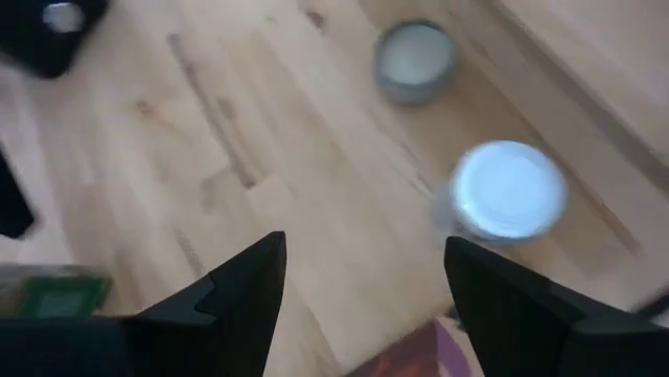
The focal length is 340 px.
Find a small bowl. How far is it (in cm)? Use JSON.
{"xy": [410, 78], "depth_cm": 25.1}
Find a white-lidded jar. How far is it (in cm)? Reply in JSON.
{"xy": [500, 204], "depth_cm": 14.7}
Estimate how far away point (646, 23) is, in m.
0.26
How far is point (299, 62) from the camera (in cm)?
30.9
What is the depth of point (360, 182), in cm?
27.2
